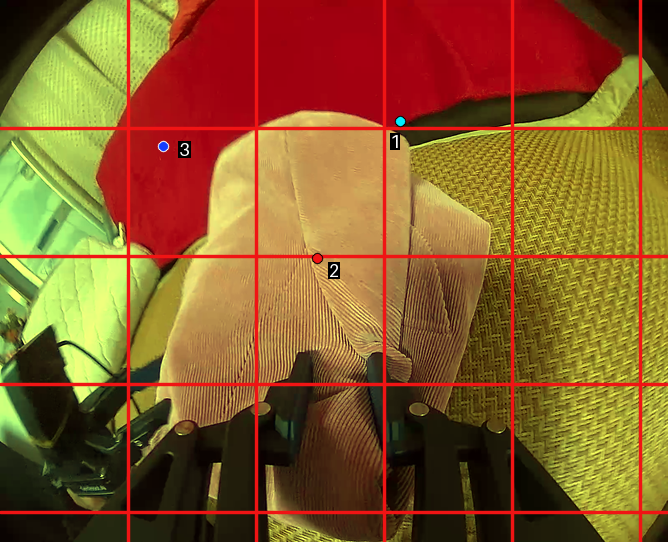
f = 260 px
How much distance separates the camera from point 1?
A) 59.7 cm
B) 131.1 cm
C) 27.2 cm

C

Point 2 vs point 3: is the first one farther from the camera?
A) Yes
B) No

B

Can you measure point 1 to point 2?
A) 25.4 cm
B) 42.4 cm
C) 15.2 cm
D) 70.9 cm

A

